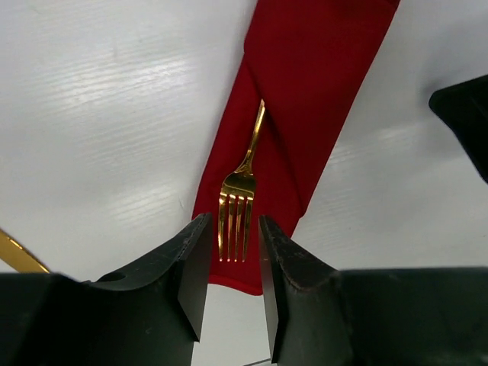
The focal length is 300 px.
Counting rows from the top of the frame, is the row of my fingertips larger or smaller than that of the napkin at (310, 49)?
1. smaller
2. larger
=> 2
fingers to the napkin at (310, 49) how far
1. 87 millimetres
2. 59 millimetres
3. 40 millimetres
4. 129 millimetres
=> 4
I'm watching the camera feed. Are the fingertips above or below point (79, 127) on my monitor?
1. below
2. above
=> 1
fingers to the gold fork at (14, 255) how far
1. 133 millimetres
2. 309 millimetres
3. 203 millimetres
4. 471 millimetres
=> 3
